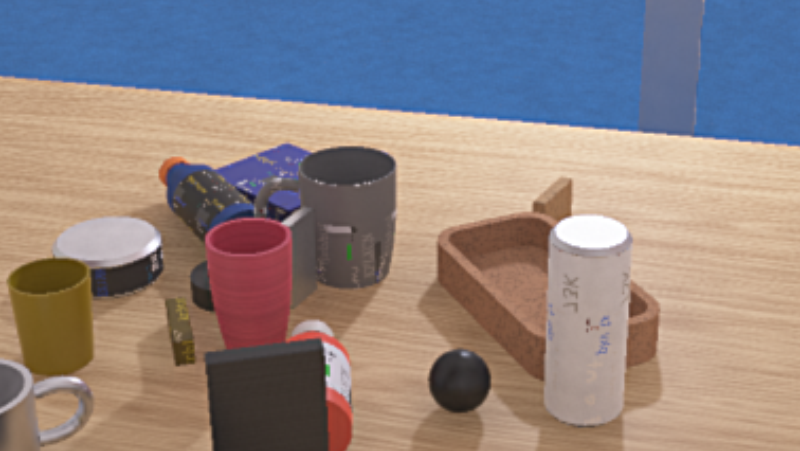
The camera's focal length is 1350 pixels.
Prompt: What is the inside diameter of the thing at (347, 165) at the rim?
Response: 0.075m

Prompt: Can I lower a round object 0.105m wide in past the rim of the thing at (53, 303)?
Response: no

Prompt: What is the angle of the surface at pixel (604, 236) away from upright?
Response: 89 degrees

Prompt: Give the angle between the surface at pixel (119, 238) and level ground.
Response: 0 degrees

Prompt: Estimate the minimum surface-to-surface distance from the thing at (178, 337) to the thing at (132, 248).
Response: 0.053m

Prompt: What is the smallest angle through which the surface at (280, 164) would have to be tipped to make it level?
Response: 0 degrees

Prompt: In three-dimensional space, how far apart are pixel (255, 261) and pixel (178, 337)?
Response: 0.084m

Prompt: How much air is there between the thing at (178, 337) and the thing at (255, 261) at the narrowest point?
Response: 0.019m

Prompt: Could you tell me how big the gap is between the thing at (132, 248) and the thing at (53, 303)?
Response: 0.054m

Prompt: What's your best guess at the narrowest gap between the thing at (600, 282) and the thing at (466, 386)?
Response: 0.036m

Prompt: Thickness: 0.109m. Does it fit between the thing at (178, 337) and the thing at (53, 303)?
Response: no

